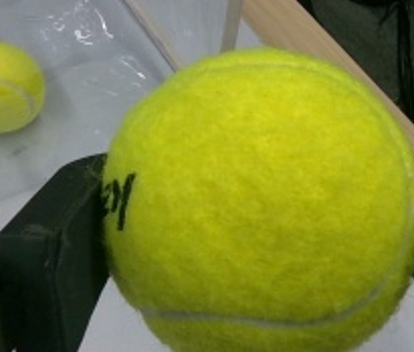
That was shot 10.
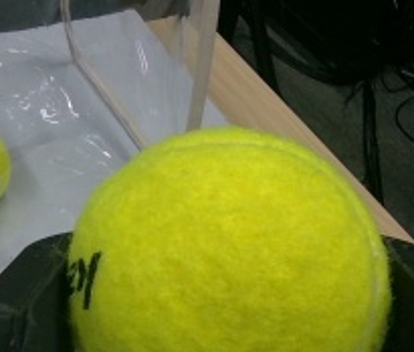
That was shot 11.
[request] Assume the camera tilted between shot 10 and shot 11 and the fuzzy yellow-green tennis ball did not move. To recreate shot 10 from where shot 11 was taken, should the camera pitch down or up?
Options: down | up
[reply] down
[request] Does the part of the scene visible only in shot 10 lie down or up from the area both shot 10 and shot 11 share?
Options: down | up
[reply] down
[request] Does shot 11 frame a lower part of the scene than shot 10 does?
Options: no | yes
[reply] no
